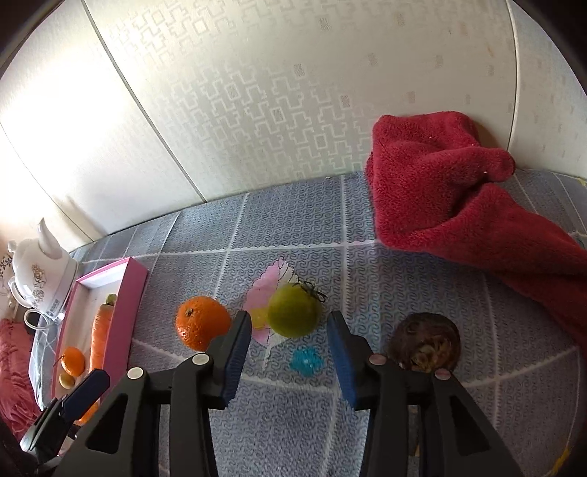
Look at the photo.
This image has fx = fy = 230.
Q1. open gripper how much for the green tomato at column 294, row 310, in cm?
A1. 3.1

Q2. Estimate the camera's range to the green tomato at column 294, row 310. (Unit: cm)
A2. 12.1

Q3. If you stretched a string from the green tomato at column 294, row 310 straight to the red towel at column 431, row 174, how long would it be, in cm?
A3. 11.1

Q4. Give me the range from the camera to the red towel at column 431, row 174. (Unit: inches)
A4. 4.1

